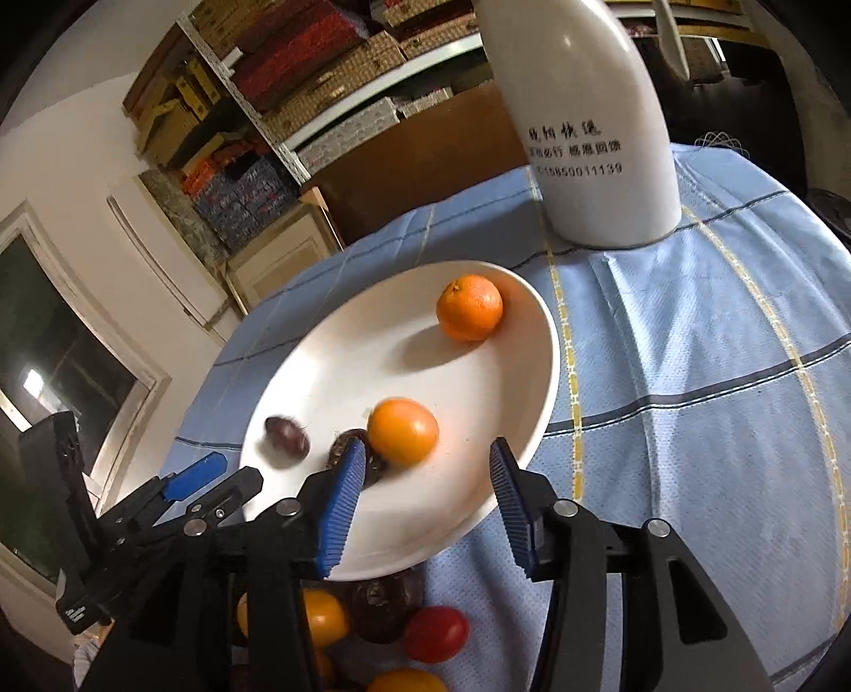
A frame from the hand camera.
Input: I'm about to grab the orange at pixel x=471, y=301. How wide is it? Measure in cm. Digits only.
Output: 4.4
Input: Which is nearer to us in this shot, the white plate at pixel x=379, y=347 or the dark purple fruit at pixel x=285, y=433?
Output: dark purple fruit
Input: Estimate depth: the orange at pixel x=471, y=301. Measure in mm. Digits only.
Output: 208
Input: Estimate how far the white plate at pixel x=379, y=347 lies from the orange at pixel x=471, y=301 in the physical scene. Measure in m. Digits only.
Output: 0.110
